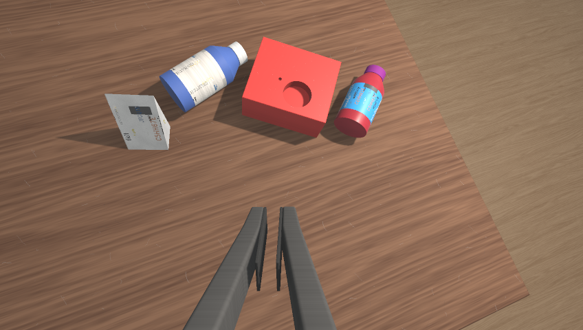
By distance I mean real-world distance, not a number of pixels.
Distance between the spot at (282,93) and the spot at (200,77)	0.10 metres
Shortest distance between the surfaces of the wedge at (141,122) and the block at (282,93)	0.10 metres
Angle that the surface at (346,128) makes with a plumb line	0°
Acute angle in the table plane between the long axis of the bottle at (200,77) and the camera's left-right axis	40°
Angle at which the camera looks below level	72°
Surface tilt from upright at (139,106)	21°
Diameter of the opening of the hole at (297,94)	0.04 metres
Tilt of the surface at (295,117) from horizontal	89°
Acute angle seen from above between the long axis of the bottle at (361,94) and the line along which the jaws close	64°
